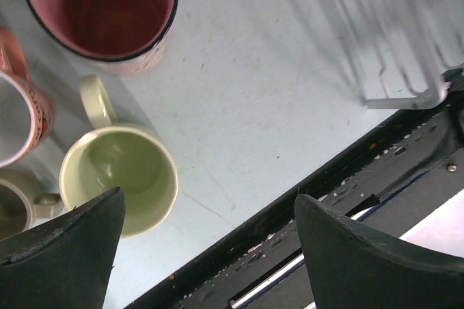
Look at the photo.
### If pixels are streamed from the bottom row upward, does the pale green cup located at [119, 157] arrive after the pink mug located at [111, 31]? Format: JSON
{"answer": "no"}

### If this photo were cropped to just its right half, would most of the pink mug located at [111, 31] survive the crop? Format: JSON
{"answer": "no"}

